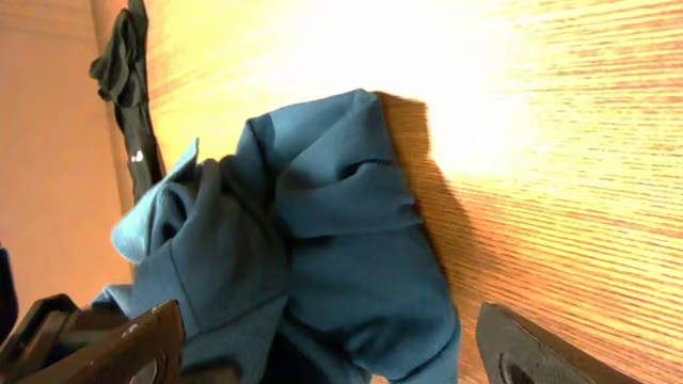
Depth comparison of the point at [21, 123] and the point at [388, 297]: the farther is the point at [21, 123].
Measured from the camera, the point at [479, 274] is 19.0 cm away.
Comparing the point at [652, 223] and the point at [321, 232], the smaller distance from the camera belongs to the point at [652, 223].
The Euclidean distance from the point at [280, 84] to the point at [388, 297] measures 19.6 cm.
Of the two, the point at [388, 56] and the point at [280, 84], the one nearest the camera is the point at [388, 56].
